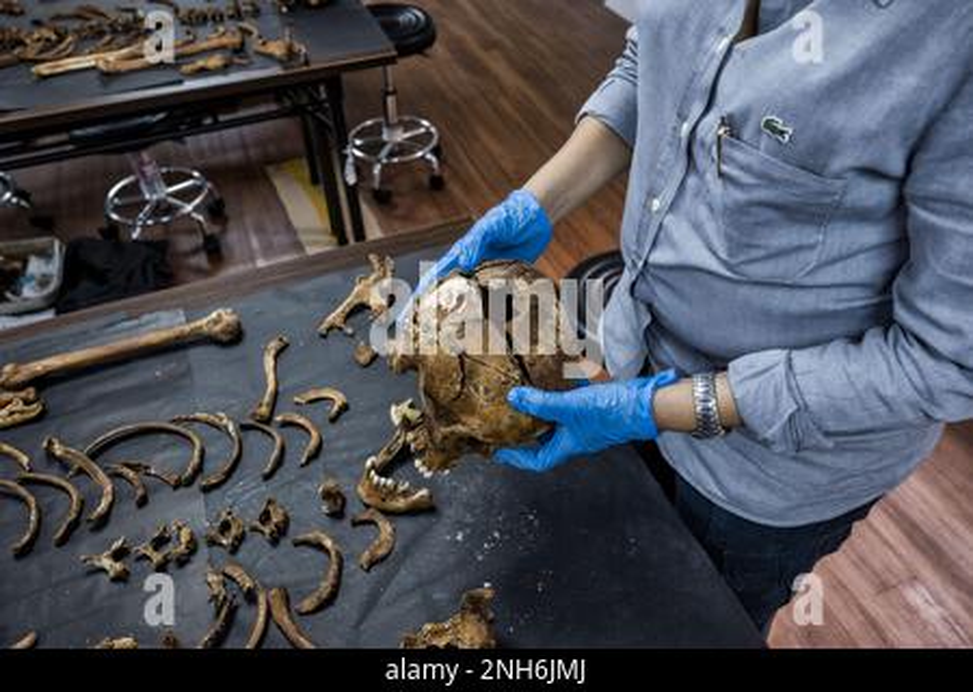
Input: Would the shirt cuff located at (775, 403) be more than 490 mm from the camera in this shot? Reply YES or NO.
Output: YES.
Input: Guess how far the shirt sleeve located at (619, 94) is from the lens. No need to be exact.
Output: 1109 mm.
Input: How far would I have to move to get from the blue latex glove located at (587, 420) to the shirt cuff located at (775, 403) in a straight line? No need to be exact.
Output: 183 mm.
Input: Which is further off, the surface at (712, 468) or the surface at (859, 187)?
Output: The surface at (712, 468).
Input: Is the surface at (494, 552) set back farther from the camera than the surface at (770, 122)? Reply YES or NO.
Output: YES.
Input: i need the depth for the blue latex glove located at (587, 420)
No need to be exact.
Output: 996 mm.
